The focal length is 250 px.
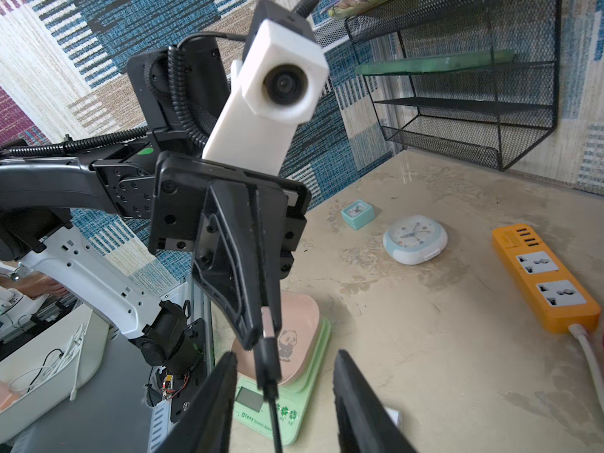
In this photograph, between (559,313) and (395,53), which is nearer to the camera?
(559,313)

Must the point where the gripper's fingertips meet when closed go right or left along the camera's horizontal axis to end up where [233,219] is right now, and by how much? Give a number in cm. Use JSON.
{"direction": "left", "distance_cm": 3.0}

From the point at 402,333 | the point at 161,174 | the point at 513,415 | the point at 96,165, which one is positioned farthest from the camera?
the point at 402,333

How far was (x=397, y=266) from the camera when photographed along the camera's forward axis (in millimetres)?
506

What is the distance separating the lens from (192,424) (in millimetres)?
62

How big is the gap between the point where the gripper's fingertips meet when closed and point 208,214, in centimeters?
9.0

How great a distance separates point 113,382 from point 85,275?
14.32 inches

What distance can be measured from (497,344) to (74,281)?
59.6 centimetres

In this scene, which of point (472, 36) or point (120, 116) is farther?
point (120, 116)

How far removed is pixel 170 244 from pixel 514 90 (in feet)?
2.129

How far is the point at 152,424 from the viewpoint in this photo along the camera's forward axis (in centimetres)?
45.4

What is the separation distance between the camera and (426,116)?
2.352ft

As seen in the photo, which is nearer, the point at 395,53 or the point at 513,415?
the point at 513,415

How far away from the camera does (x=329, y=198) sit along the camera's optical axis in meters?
0.794

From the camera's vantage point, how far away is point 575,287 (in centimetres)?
34.4

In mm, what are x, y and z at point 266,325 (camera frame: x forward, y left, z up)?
(107, 15, -39)

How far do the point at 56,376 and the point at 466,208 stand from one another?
3.191 feet

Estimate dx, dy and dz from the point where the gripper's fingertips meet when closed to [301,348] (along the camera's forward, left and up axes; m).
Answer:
(0.318, -0.004, -0.133)

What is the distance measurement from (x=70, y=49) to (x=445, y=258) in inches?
32.99

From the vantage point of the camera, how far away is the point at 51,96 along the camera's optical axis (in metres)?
0.508

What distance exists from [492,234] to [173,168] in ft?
1.640

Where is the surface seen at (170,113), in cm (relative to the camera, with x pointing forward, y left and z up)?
(20.6, 11.1, 8.9)

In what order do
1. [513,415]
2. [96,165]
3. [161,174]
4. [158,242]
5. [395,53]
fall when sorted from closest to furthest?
[161,174], [158,242], [96,165], [513,415], [395,53]

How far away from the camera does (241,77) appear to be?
129mm

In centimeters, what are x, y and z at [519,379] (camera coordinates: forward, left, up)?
(32.0, -25.6, -16.9)

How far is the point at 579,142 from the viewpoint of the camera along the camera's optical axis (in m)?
0.464

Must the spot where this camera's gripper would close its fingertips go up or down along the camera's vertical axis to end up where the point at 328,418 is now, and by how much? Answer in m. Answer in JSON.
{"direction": "down", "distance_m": 0.201}
